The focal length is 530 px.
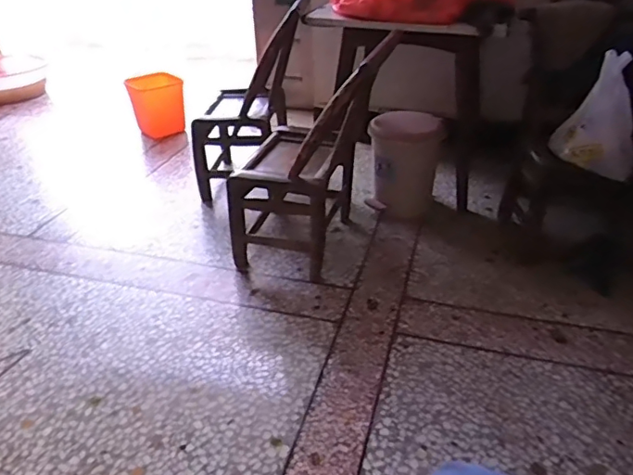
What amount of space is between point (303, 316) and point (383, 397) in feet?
1.139

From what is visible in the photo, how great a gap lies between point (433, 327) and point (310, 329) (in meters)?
0.321

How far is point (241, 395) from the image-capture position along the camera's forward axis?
1214mm

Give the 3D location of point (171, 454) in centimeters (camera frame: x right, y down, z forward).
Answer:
(-29.3, 44.0, 109.4)

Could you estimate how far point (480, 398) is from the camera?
1180 millimetres

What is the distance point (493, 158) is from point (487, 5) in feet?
2.235

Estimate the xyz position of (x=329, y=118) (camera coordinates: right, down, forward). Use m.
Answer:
(0.034, -0.303, 1.353)

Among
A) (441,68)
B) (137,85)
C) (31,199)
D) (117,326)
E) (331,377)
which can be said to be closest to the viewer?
(331,377)

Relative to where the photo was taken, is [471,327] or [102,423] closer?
[102,423]

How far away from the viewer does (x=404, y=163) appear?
1.795 meters

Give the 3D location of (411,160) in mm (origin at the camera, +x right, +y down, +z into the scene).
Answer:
(329, -262, 1816)

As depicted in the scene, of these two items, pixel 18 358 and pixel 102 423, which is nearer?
pixel 102 423

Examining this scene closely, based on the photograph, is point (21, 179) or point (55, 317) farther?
point (21, 179)

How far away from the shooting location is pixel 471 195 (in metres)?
1.922

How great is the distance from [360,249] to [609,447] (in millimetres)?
860

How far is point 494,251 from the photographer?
65.02 inches

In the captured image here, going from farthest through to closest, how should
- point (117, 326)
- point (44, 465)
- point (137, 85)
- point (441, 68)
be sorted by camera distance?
point (137, 85) → point (441, 68) → point (117, 326) → point (44, 465)

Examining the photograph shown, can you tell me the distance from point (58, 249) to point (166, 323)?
2.015 ft

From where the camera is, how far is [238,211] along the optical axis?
153.1cm

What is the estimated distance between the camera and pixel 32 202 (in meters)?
2.094

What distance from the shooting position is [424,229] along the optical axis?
5.911 ft

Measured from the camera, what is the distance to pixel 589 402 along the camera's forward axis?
45.51 inches

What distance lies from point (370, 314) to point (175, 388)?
1.737 feet
